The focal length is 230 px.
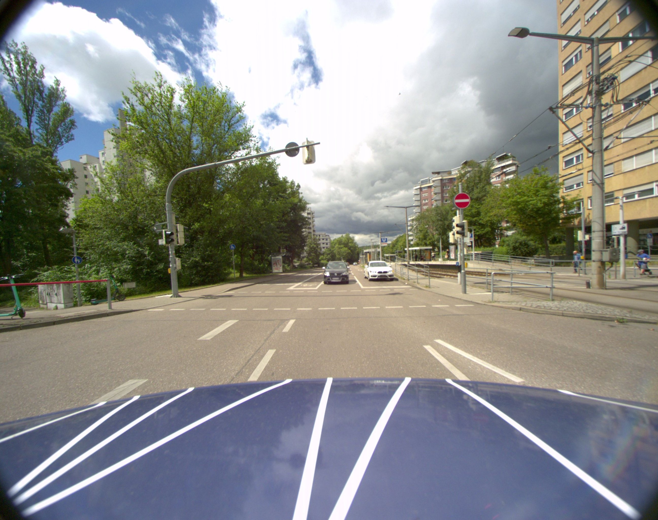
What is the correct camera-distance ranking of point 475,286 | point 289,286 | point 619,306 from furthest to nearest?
1. point 289,286
2. point 475,286
3. point 619,306

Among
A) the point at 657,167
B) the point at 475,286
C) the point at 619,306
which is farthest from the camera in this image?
the point at 657,167

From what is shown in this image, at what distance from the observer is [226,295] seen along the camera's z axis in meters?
11.3

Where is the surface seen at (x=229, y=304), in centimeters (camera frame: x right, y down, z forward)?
(-400, 165, 915)

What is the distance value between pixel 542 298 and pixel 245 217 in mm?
19022

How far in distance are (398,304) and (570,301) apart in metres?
5.65

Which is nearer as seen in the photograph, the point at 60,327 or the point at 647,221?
the point at 60,327

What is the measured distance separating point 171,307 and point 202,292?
427 centimetres

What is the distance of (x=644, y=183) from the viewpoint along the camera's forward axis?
65.7 ft

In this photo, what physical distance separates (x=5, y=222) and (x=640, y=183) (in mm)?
51981

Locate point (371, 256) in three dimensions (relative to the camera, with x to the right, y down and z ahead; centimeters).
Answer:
(760, -114, 4295)

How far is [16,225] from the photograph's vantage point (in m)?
20.3

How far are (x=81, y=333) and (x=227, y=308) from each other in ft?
11.5

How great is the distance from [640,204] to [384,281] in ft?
80.3

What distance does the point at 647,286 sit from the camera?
990cm

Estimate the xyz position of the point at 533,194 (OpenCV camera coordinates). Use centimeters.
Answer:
(2471, -831, 2813)

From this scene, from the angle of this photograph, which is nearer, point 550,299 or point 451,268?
point 550,299

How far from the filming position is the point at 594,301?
24.9 ft

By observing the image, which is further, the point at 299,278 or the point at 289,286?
the point at 299,278

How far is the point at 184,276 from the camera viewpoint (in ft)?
53.7

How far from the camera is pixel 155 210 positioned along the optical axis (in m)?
16.6

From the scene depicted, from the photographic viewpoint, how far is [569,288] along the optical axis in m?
10.2

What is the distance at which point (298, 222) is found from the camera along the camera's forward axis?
109 feet
